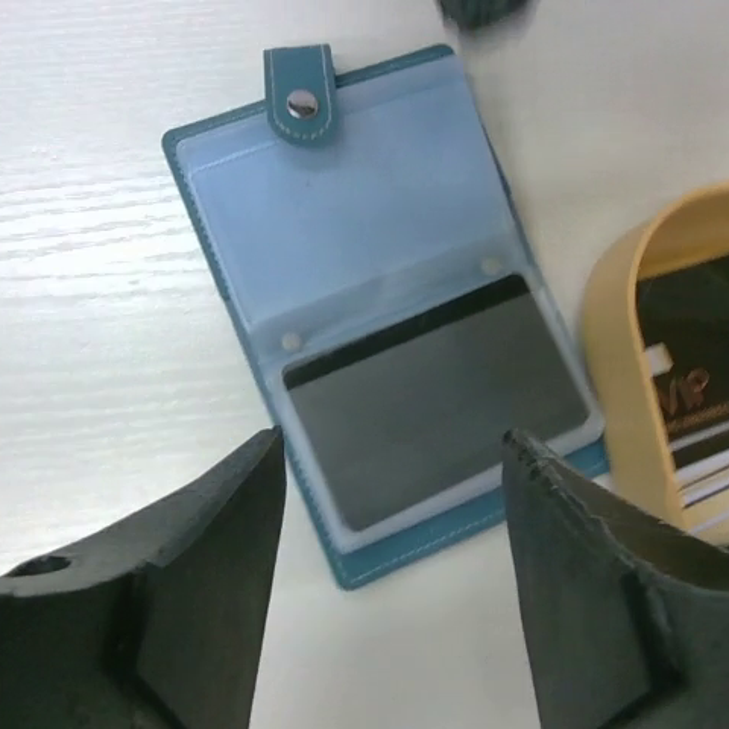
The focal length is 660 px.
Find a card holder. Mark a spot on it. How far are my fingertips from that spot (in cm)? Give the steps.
Where the fingertips would meet: at (392, 440), depth ~ 15.0 cm
Card holder: at (409, 348), depth ~ 20.6 cm
Ahead = object depth - fingertip depth = 20.6 - 15.0 = 5.6 cm
Right of the fingertips ~ 0.5 cm
Down from the fingertips ~ -2.2 cm
Straight-line distance = sqrt(ahead**2 + right**2 + down**2) = sqrt(5.6**2 + 0.5**2 + (-2.2)**2) = 6.0 cm
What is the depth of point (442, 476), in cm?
20.4
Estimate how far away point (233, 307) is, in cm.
21.1
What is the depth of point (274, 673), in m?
0.205
